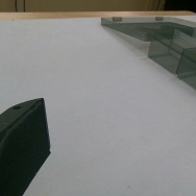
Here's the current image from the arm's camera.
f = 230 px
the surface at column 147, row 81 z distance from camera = 11.0 inches
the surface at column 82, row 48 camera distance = 13.4 inches
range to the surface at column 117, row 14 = 23.4 inches
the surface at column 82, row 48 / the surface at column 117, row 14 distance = 12.0 inches
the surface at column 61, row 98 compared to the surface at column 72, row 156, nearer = The surface at column 72, row 156
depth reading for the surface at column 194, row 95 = 10.4 inches
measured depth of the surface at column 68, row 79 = 10.5 inches
